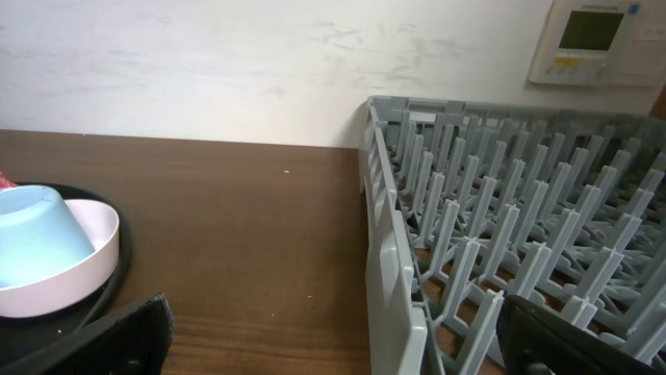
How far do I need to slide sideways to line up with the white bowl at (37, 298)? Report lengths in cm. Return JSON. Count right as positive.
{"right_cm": -22.8}
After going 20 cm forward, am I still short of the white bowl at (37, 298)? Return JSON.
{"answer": false}
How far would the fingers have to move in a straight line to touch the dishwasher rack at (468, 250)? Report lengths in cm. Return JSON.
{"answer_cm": 19.0}
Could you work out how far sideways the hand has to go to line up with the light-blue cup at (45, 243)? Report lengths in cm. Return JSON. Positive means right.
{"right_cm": -22.6}
